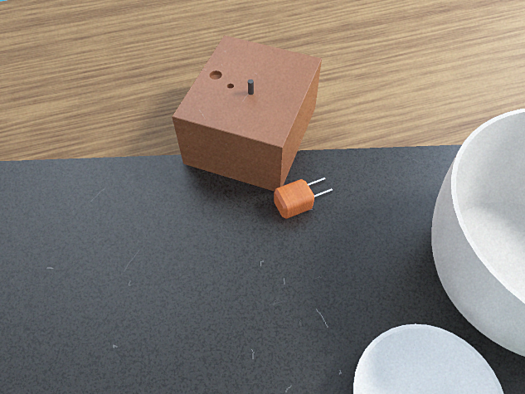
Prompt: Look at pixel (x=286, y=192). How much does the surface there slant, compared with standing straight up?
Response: 90°

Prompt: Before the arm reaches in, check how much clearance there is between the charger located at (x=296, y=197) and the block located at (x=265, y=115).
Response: 0.5 centimeters

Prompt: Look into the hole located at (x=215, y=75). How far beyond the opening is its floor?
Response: 0.4 centimeters

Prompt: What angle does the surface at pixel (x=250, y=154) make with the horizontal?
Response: 90°

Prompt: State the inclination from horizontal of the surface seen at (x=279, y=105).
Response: 0°

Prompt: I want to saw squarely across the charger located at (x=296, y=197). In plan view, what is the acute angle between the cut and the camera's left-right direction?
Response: 66°

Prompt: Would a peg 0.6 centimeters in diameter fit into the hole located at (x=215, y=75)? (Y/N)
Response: Y

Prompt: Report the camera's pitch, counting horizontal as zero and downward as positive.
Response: 57°

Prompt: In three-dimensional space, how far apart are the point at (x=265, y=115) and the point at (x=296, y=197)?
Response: 7.1 centimeters

